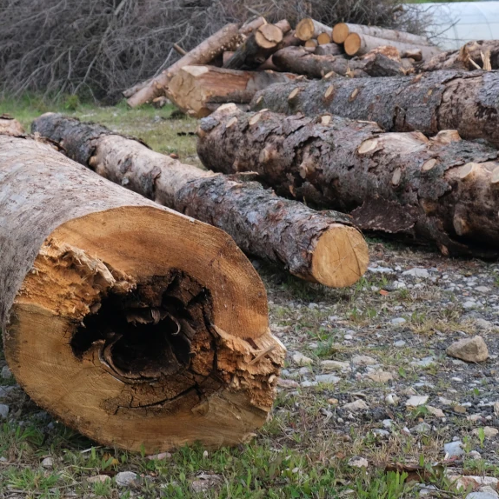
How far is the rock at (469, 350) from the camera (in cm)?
421.7
